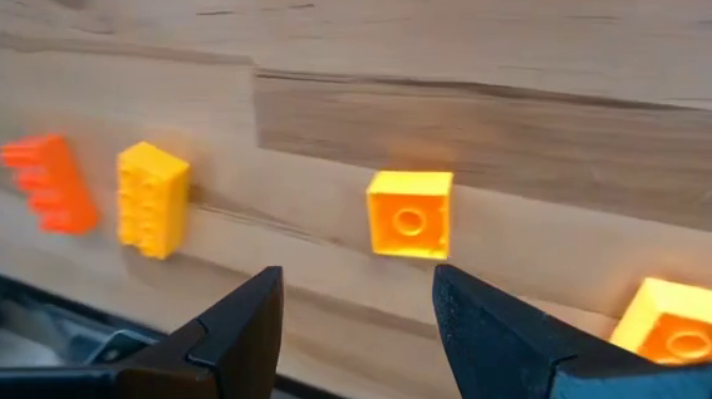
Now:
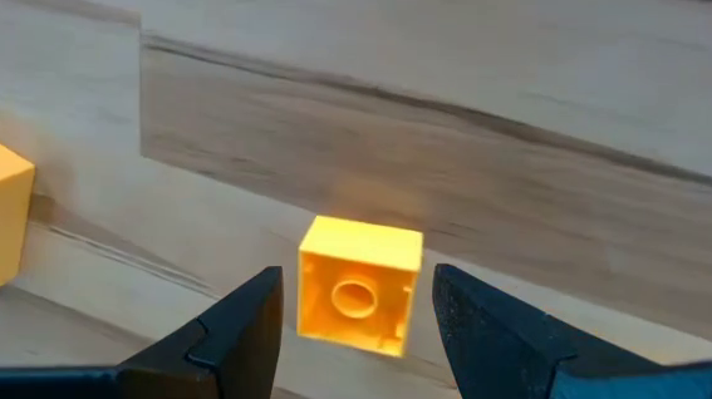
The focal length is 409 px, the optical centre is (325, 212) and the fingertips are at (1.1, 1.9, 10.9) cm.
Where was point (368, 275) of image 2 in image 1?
[416, 204]
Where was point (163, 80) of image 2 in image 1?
[268, 96]
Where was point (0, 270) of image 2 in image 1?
[173, 239]
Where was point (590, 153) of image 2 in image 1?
[560, 100]
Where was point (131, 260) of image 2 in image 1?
[254, 222]
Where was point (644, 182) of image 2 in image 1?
[607, 114]
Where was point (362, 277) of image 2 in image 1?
[412, 206]
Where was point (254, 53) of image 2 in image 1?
[325, 69]
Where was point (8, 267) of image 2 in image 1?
[177, 237]
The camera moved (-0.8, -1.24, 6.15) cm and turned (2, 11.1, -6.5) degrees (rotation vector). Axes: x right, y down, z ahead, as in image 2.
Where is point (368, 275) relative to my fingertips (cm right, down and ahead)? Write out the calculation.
In image 1: (416, 204)
Lens distortion: small
Without the rotation = (416, 204) rotated by (-2, -11.1, 6.5) degrees = (335, 224)
Parallax in y = 224 - 275 = -51 px
Pixels from centre = 224 - 212 = 12 px
Depth = (focal length × move down - pixels from centre × move ahead) / parallax = (409 × (-1.24) - 12 × 6.15) / (-51) = (-507.16 - 73.8) / (-51) = -580.96 / (-51) = 11.4 cm
Right of the camera = (x - centre x) × depth / focal length = (368 - 325) × 11.4 / 409 = 1.2 cm
Down from the camera = (y - centre y) × depth / focal length = (275 - 212) × 11.4 / 409 = 1.8 cm
From the fingertips = (right, down, depth) - fingertips = (1.2, 1.8, 11.4) - (1.1, 1.9, 10.9) = (0.1, -0.1, 0.5) cm
If I closed now, would that point be between the fingertips? yes
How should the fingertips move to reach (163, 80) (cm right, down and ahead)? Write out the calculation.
In image 1: (268, 96)
Lens distortion: small
Without the rotation = (268, 96) rotated by (-2, -11.1, 6.5) degrees = (199, 96)
Parallax in x = 199 - 163 = 36 px
Pixels from centre = 199 - 325 = -126 px
Depth = (focal length × move right - pixels from centre × move ahead) / parallax = (409 × (-0.8) - (-126) × 6.15) / 36 = (-327.2 - (-774.9)) / 36 = 447.7 / 36 = 12.4 cm
Right of the camera = (x - centre x) × depth / focal length = (163 - 325) × 12.4 / 409 = -4.9 cm
Down from the camera = (y - centre y) × depth / focal length = (80 - 212) × 12.4 / 409 = -4.0 cm
From the fingertips = (right, down, depth) - fingertips = (-4.9, -4.0, 12.4) - (1.1, 1.9, 10.9) = (-6.0, -5.9, 1.5) cm
If I closed now, would that point be between the fingertips? no
